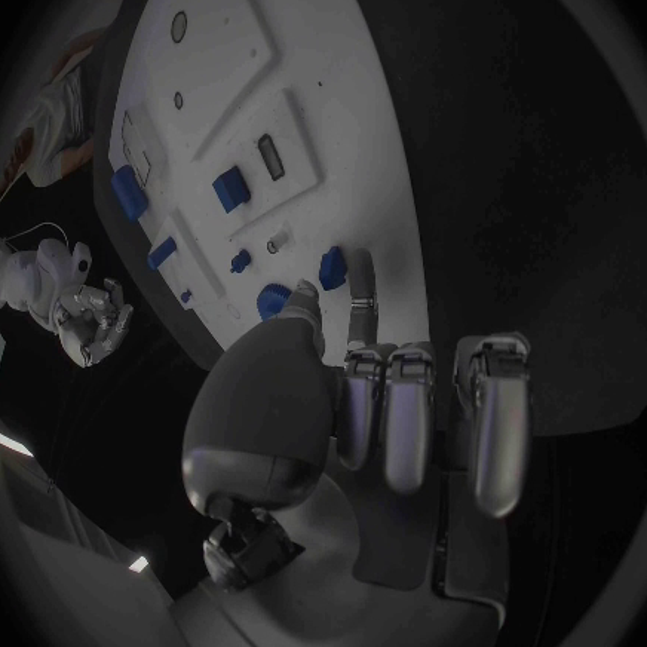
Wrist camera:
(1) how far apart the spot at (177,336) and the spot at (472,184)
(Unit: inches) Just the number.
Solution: 29
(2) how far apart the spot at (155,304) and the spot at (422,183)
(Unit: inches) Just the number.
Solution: 28
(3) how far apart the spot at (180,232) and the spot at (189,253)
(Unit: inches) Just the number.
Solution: 1
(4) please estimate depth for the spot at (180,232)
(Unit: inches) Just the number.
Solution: 8
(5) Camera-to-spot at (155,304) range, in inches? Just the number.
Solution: 19
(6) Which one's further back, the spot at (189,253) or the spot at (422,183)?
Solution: spot at (189,253)
